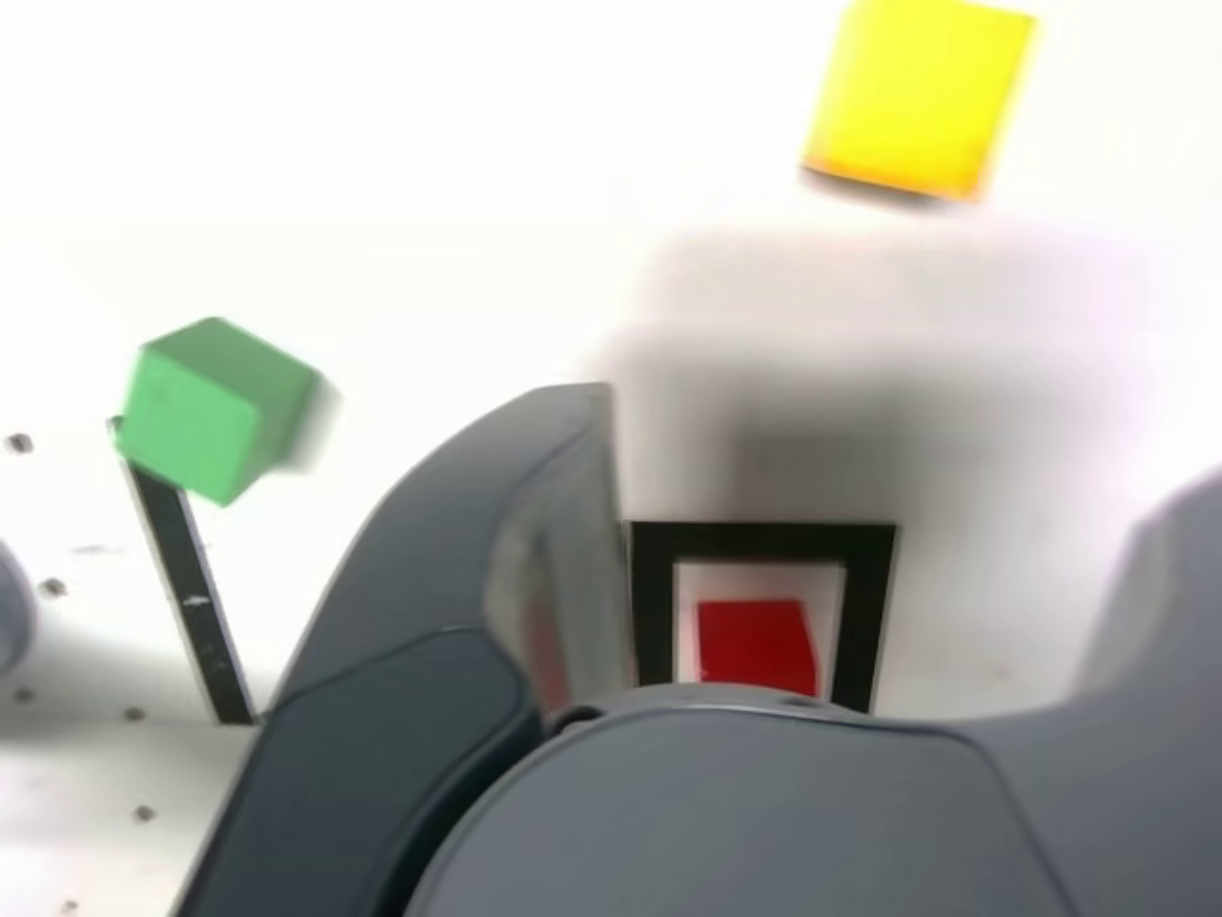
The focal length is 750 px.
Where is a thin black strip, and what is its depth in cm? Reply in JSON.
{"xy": [163, 505], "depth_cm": 28.7}
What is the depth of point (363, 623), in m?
0.08
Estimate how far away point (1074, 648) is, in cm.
28.1
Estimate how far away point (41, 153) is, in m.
0.24
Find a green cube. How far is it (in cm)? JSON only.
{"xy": [218, 402], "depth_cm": 22.2}
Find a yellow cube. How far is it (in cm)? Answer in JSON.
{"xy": [923, 75], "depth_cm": 17.2}
